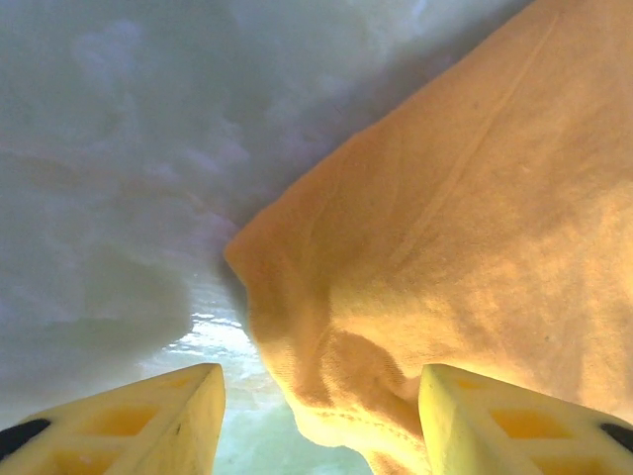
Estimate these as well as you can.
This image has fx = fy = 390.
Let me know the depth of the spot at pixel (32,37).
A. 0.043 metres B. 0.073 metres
B
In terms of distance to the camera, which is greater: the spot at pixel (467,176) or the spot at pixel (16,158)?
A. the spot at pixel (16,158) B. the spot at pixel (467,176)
B
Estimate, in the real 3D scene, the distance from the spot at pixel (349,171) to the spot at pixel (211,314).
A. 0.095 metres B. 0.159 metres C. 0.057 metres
C
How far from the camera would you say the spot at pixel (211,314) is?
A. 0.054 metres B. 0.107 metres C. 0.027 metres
B
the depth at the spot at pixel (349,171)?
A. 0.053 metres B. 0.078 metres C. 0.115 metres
C
